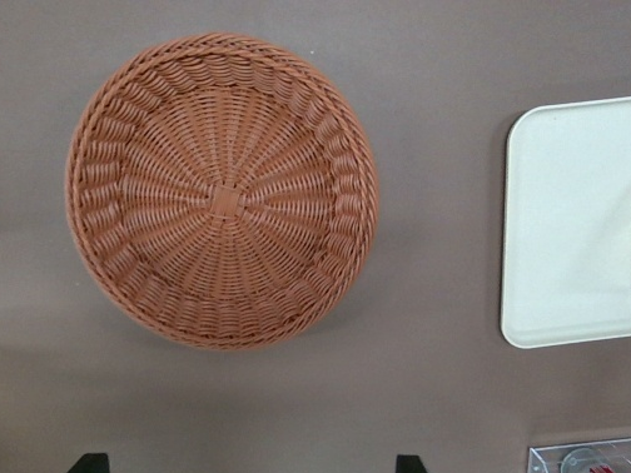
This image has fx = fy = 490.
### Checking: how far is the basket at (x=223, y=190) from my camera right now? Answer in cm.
The camera is 49.0 centimetres from the basket at (x=223, y=190).

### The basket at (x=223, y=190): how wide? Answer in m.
Around 0.285 metres across.

